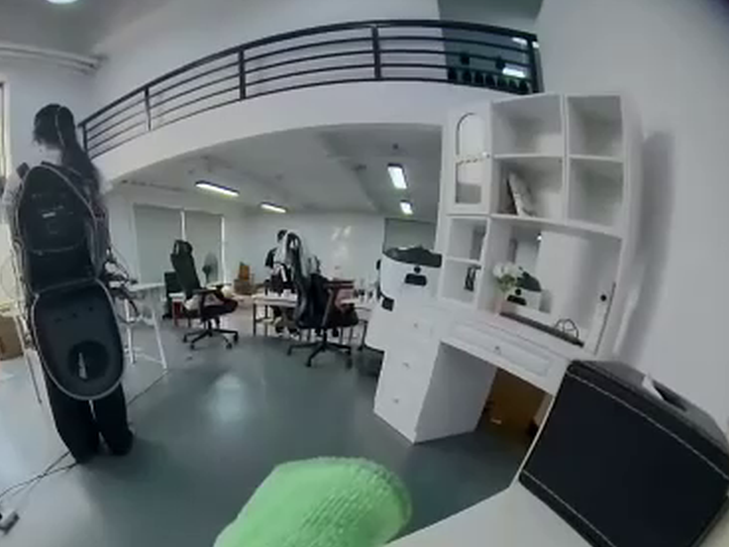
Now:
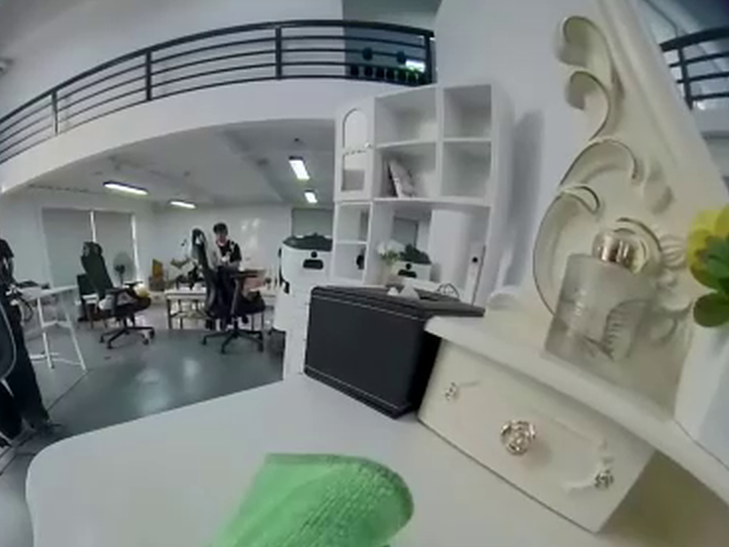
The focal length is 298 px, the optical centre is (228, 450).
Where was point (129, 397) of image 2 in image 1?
[208, 403]
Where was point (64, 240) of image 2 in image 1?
[153, 237]
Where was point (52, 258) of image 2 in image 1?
[141, 254]
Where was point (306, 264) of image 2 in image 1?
[407, 279]
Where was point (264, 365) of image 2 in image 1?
[352, 384]
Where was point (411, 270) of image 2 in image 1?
[520, 297]
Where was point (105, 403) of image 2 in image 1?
[183, 406]
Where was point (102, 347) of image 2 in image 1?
[184, 348]
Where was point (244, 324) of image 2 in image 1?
[334, 337]
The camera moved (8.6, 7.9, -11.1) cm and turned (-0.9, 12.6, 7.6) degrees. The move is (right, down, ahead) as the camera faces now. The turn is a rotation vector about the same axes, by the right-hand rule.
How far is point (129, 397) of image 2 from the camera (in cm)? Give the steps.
In image 1: (208, 403)
Lens distortion: small
Without the rotation = (208, 403) rotated by (0.9, -12.6, -7.6) degrees = (133, 404)
Disparity in y = 404 - 397 = 7 px, too small to triangulate
Estimated depth ≈ 207.6 cm
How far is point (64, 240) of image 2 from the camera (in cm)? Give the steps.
In image 1: (153, 237)
Lens distortion: too large to triangulate
Estimated depth ≈ 397.1 cm
